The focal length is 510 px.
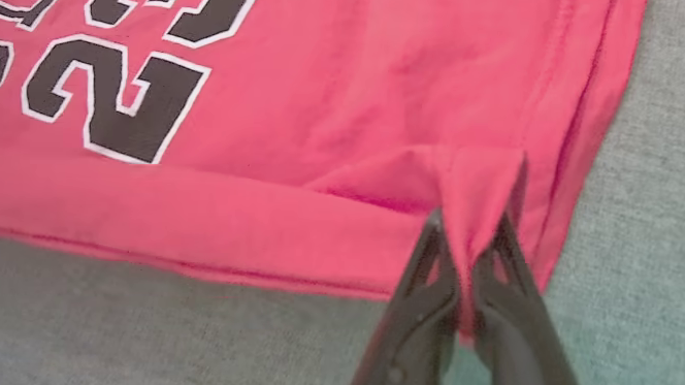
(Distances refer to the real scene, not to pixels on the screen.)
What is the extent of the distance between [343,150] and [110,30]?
124 mm

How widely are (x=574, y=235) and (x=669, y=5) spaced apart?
3.68 inches

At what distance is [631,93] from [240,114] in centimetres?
13.4

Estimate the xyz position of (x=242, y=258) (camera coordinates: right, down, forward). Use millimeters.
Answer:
(-27, 19, 154)

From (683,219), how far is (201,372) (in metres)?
0.152

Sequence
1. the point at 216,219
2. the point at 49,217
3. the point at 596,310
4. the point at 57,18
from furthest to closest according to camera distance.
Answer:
the point at 57,18 → the point at 49,217 → the point at 216,219 → the point at 596,310

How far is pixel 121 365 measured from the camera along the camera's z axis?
0.182 metres

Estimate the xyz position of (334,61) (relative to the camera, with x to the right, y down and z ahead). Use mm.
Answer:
(-2, -47, 187)

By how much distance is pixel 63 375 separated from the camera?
18.9 centimetres

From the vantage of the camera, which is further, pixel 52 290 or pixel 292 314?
pixel 52 290

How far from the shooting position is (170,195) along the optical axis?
16.8cm

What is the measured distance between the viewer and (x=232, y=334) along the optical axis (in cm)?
17.0

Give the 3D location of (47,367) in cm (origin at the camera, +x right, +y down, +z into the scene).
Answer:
(-9.5, 5.8, 19.2)

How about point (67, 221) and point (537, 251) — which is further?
point (67, 221)

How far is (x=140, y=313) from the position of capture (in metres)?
0.185

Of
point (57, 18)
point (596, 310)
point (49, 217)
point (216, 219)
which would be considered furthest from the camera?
point (57, 18)

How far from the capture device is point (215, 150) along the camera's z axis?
0.189 metres

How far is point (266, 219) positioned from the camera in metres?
0.154

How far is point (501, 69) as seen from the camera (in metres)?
0.164

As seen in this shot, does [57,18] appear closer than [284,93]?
No

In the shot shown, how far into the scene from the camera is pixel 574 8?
0.535ft

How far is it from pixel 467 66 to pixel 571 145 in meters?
0.046

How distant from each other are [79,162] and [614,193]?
17.2cm
